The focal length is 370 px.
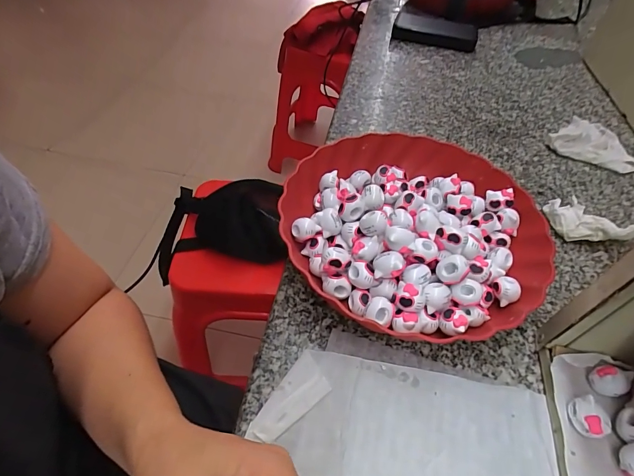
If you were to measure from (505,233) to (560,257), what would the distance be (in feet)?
0.255

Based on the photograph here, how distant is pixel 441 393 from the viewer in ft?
0.931

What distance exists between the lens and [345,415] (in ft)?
0.883

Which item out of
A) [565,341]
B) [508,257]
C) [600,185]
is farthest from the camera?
[600,185]

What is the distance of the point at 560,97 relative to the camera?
0.636 meters

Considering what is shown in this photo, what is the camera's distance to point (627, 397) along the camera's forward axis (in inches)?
10.69

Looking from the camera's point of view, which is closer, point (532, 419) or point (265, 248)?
point (532, 419)

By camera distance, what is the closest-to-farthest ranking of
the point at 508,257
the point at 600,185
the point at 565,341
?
the point at 565,341 → the point at 508,257 → the point at 600,185

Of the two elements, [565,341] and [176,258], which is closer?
[565,341]

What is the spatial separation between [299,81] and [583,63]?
97.9 cm

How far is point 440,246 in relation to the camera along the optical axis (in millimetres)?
321

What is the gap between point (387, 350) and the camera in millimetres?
306

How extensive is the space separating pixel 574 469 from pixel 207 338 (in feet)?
1.891

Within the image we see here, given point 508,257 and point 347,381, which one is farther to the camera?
point 508,257

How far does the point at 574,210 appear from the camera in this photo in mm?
412

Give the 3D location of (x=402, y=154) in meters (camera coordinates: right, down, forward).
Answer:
(0.099, -0.097, 0.430)

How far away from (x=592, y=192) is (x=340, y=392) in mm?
416

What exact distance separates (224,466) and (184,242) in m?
0.578

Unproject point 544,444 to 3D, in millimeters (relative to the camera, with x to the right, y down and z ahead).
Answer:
(164, 148, 267)

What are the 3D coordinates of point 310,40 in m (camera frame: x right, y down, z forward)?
(-0.023, -0.689, 1.291)

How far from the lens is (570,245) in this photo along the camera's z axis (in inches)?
15.80

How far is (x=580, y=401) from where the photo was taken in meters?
0.260

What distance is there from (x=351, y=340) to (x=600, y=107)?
0.626 m
